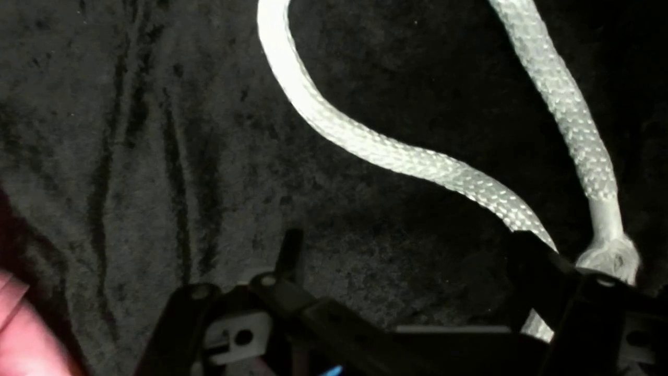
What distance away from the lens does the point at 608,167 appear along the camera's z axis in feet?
0.570

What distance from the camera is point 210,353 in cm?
9.8

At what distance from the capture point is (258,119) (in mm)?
191

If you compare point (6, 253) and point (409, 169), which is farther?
point (6, 253)

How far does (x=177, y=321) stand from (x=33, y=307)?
0.669 ft

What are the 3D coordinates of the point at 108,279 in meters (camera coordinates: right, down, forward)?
(-0.134, 0.053, 0.226)

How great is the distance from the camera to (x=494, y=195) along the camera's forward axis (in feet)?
0.609

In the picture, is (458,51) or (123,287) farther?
(123,287)

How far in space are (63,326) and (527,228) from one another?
0.275 meters

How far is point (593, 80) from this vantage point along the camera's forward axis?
170 millimetres

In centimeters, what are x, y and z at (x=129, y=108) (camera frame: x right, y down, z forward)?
(-10.5, -4.1, 19.5)

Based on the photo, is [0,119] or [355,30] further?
[0,119]

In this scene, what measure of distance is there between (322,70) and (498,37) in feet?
0.262

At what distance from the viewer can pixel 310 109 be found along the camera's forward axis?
17.9 centimetres

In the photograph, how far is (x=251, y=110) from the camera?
190mm

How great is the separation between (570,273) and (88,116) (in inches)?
8.90

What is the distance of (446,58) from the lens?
174 millimetres

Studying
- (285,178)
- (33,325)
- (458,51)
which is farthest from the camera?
(33,325)

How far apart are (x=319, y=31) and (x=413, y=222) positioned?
0.343 feet

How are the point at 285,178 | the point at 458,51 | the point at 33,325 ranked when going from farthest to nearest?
the point at 33,325 > the point at 285,178 > the point at 458,51

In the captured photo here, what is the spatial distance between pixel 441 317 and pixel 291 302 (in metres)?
0.138

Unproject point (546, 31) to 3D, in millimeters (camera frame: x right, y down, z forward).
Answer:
(89, -66, 161)

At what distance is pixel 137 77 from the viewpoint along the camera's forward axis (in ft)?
0.622
